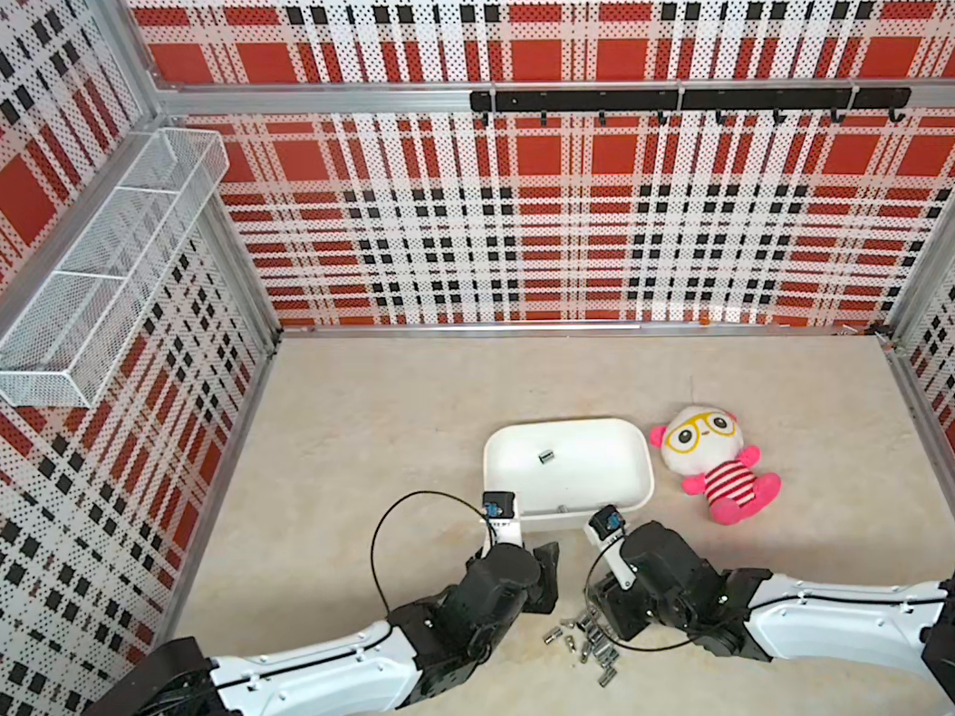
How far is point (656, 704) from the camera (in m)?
0.824
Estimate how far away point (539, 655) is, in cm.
85.9
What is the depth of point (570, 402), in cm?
113.4
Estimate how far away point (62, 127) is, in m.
0.766
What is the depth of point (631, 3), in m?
0.838
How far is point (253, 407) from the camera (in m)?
1.172
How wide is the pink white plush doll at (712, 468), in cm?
11.5
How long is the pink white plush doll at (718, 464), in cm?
19.2
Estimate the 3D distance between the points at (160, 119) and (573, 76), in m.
0.566
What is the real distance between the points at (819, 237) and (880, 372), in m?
0.275
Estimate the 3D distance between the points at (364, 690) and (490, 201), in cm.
77.3
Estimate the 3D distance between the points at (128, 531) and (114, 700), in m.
0.501
